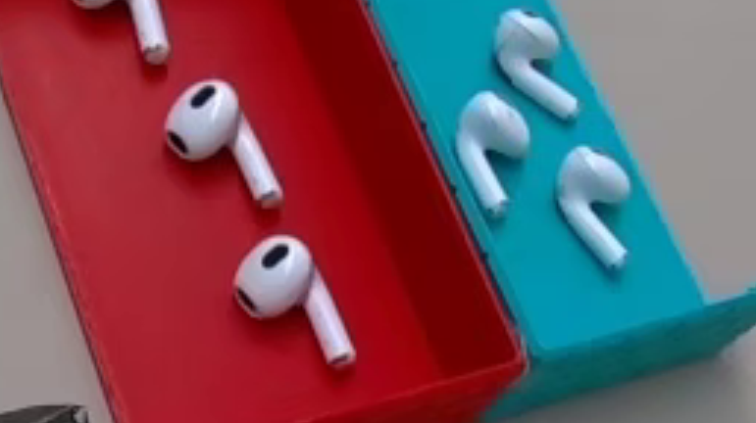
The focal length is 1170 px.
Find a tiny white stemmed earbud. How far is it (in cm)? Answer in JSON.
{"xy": [528, 36], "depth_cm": 29.2}
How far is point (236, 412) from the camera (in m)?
0.235
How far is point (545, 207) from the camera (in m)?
0.283
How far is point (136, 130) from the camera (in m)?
0.256
